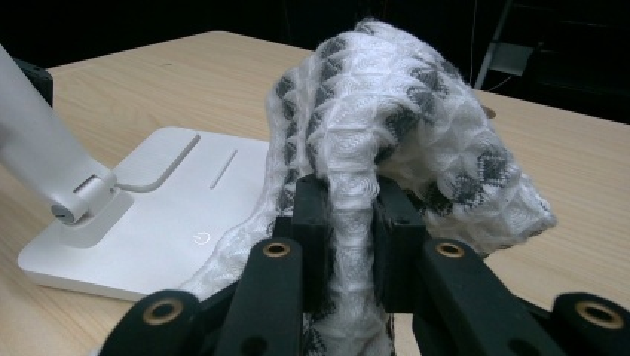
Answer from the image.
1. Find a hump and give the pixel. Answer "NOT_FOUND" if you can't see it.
387,125
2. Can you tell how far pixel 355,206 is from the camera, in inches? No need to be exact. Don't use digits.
three inches
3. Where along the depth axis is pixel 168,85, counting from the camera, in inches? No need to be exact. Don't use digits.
seventeen inches
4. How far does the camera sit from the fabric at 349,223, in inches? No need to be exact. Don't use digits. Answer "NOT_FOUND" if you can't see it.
three inches
